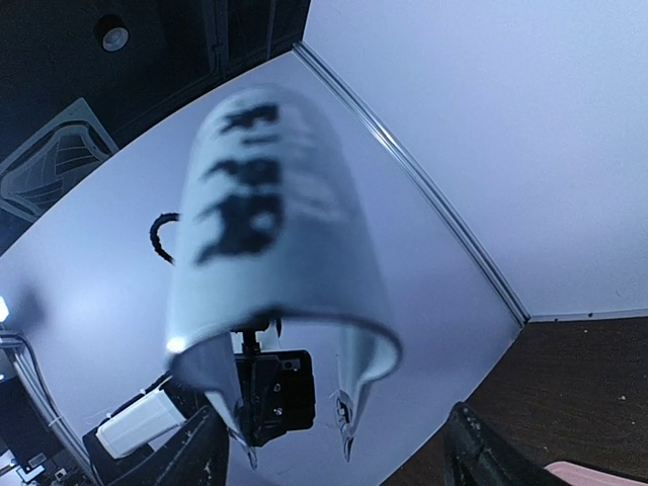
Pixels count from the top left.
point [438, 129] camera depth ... 672 millimetres.
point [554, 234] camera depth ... 566 millimetres.
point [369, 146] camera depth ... 813 millimetres.
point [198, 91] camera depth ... 2768 millimetres.
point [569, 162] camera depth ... 456 millimetres.
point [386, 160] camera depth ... 814 millimetres.
